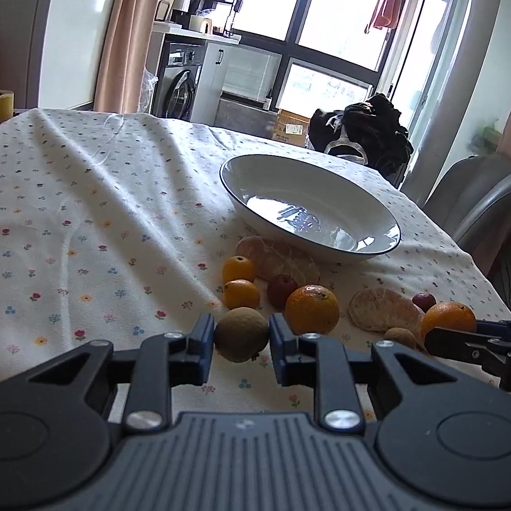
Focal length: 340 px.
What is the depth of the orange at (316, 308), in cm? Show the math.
Actual size: about 3.9 cm
Opposite edges: (284, 310), (338, 308)
Apparent size = sqrt((338 - 284)^2 + (310 - 308)^2) = 54 px
Distance from the camera = focal length * actual size / apparent size = 340 * 3.9 / 54 = 24.6 cm
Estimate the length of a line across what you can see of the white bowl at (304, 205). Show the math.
Actual size: about 20.0 cm
Opposite edges: (220, 169), (395, 247)
Apparent size = sqrt((395 - 220)^2 + (247 - 169)^2) = 192 px
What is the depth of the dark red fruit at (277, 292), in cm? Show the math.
Actual size: about 2.6 cm
Opposite edges: (270, 303), (290, 276)
Apparent size = sqrt((290 - 270)^2 + (303 - 276)^2) = 34 px
Distance from the camera = focal length * actual size / apparent size = 340 * 2.6 / 34 = 26.0 cm
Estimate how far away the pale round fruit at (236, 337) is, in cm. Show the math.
Actual size: about 2.3 cm
Opposite edges: (221, 354), (260, 314)
Apparent size = sqrt((260 - 221)^2 + (354 - 314)^2) = 56 px
Distance from the camera = focal length * actual size / apparent size = 340 * 2.3 / 56 = 14.0 cm
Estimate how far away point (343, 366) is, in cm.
8.1
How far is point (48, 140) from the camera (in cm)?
38.5
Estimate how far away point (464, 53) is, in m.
1.025
